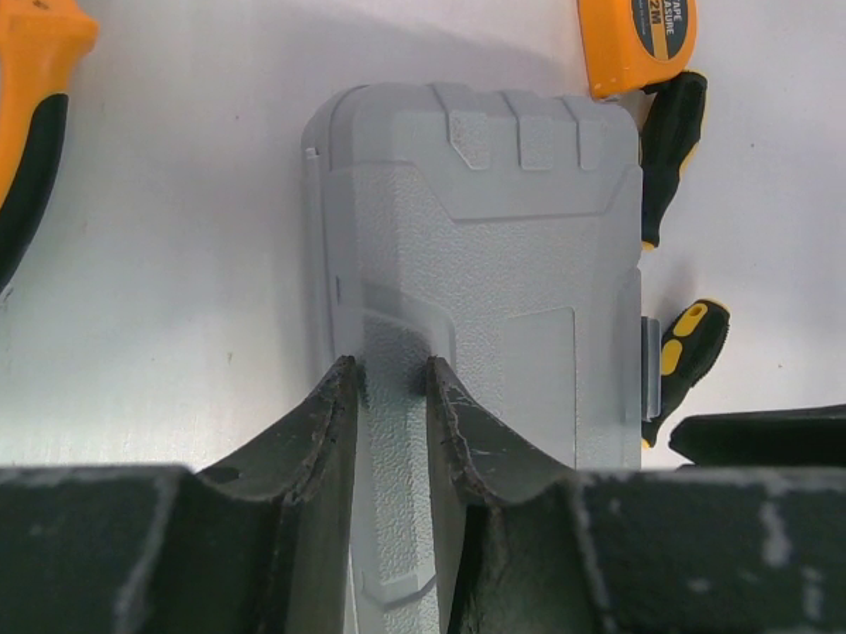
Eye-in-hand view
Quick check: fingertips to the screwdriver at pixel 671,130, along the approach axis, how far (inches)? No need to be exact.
About 5 inches along the axis.

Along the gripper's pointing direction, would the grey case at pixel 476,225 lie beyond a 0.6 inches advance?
Yes.

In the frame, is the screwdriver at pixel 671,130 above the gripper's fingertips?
Yes.

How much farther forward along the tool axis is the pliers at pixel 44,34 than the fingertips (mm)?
Looks like 44 millimetres.

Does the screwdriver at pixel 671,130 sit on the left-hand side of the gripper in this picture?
No.

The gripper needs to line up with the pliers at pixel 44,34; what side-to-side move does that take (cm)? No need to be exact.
That's 8 centimetres left.

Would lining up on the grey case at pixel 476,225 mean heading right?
Yes.

